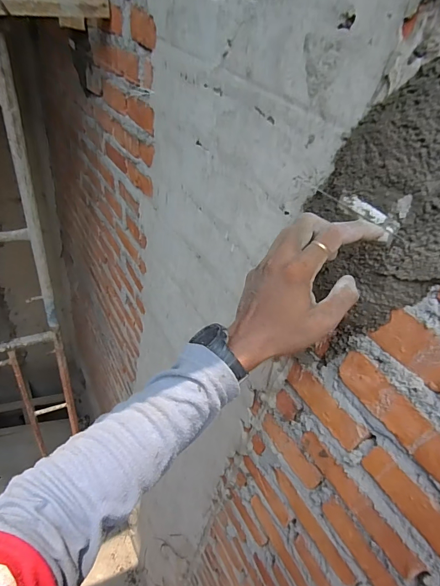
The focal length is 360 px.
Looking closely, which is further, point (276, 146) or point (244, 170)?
point (244, 170)

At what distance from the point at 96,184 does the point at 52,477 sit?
1.245 metres

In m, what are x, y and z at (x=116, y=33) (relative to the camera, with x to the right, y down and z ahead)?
(-0.246, -0.574, 0.898)

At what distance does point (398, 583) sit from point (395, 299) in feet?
1.148

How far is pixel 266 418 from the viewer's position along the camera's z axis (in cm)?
59.9

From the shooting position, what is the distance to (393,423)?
1.297 feet

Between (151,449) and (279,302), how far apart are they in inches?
6.71

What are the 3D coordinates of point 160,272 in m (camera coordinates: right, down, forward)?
(-0.156, -0.042, 0.899)

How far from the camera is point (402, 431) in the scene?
0.388 meters

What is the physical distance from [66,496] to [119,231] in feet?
3.282

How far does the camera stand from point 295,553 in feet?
1.913

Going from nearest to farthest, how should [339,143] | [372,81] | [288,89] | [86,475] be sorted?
1. [86,475]
2. [372,81]
3. [339,143]
4. [288,89]

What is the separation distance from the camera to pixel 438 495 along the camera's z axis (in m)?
0.367

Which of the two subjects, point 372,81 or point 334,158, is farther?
point 334,158

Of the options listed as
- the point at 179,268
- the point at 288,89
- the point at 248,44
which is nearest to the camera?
the point at 288,89

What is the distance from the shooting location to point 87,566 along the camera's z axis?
0.261 metres

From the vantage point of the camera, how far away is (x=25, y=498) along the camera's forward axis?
0.763 feet

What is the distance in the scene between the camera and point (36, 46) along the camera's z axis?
1705mm

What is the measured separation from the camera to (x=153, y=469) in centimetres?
28.6

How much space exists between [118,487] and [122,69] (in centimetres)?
93.4

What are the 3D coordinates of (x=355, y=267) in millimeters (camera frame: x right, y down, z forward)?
(134, -19, 396)

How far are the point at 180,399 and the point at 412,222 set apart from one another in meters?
0.249
